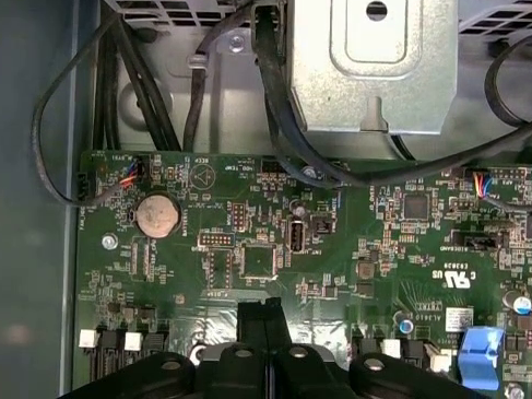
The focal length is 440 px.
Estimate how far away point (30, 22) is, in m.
0.165
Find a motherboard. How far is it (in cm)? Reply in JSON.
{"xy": [392, 268], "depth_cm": 20.5}
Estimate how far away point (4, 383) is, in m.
0.156
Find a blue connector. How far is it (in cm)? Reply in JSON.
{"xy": [476, 360], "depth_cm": 20.0}
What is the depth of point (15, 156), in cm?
15.9
